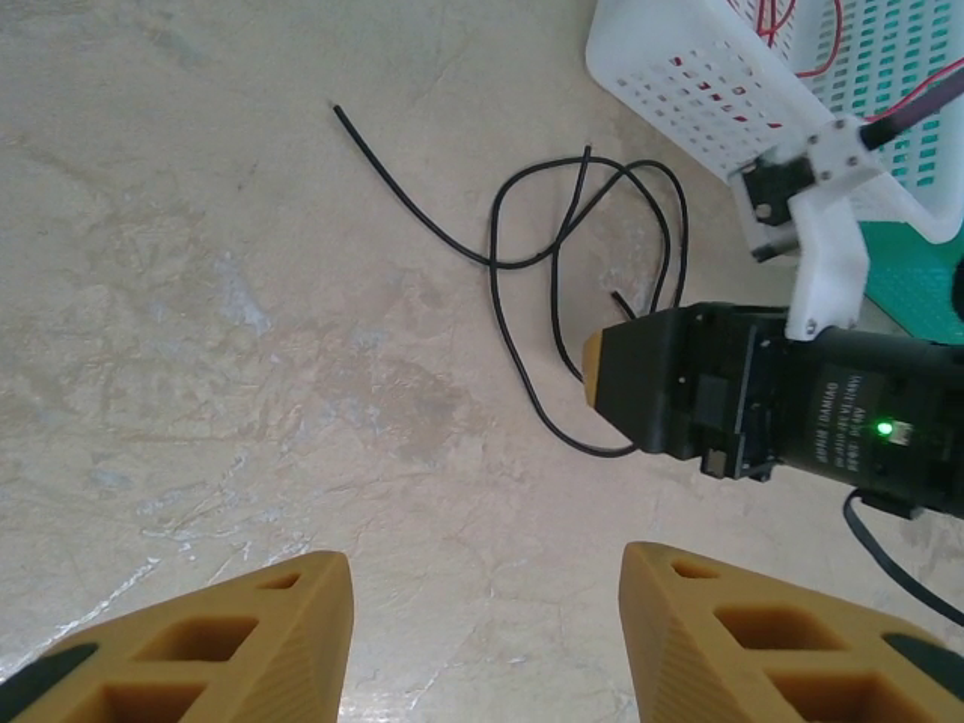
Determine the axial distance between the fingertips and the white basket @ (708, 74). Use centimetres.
About 24.4 cm along the axis.
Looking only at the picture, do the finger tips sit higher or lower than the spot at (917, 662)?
In the picture, the finger tips appear higher than the spot at (917, 662).
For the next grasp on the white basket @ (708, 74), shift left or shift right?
Pretty sure it's right.
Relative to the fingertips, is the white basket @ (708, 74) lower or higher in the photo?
In the photo, the white basket @ (708, 74) appears higher than the fingertips.
